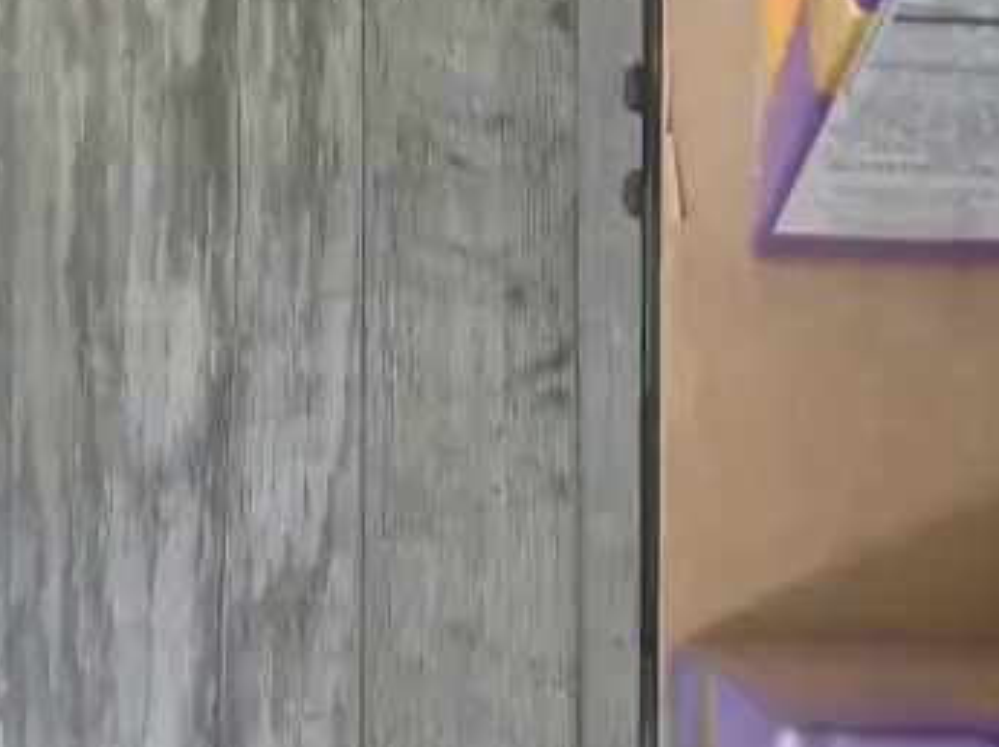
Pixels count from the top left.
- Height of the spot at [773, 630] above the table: 0 mm
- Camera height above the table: 311 mm
